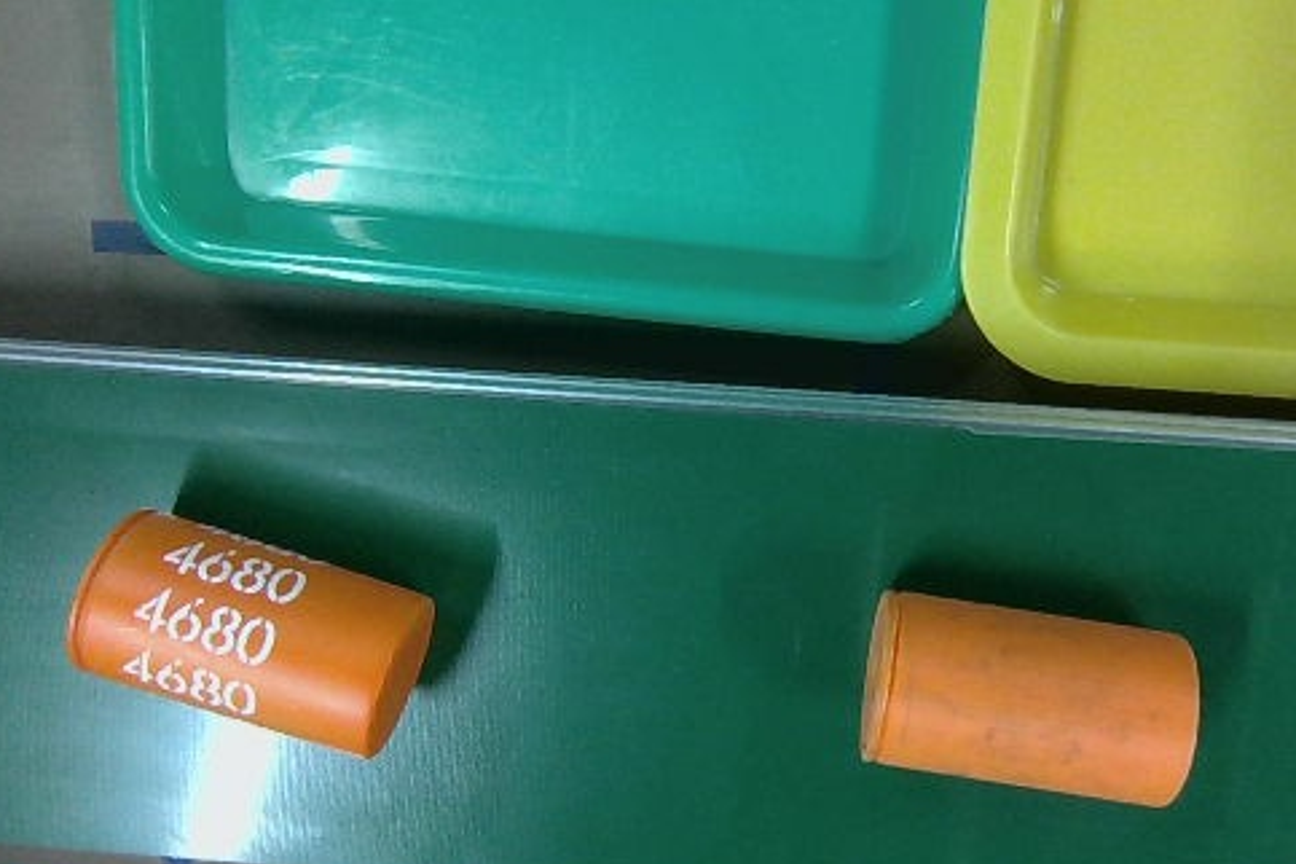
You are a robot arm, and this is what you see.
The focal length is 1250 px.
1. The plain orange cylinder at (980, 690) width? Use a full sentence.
The breadth of the plain orange cylinder at (980, 690) is about 4.4 cm.
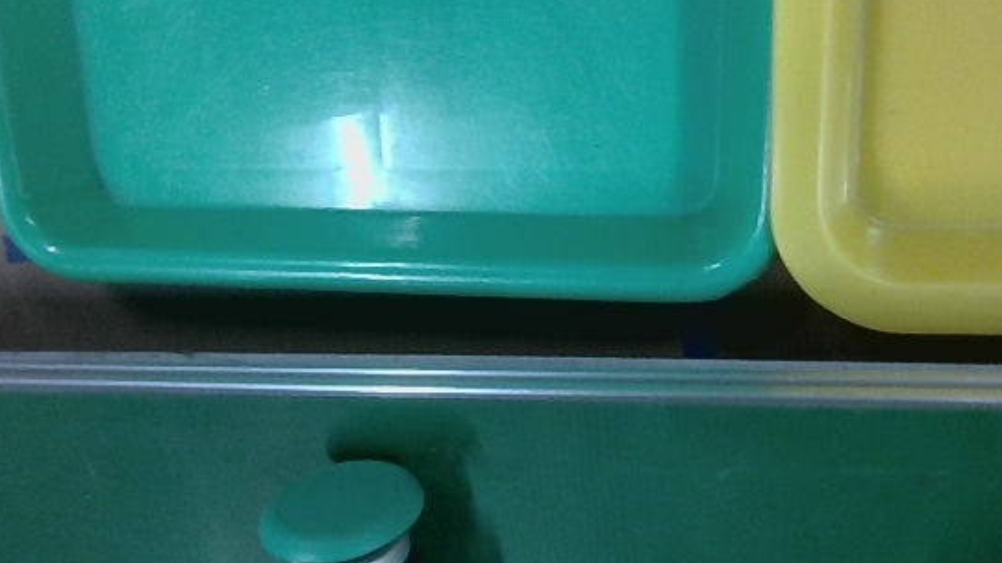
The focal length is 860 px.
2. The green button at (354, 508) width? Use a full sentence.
The breadth of the green button at (354, 508) is about 3.9 cm.
